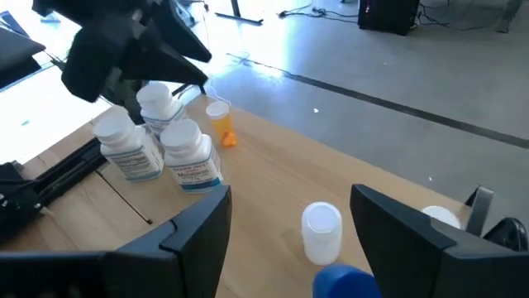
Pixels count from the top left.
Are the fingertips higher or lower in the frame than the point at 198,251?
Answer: Higher.
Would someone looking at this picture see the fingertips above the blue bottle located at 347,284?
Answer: Yes.
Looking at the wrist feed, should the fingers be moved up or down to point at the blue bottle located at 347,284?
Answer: Down.
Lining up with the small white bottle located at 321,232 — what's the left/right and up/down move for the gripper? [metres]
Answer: Right 0.028 m and down 0.072 m.
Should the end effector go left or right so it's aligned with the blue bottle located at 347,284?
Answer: Right.
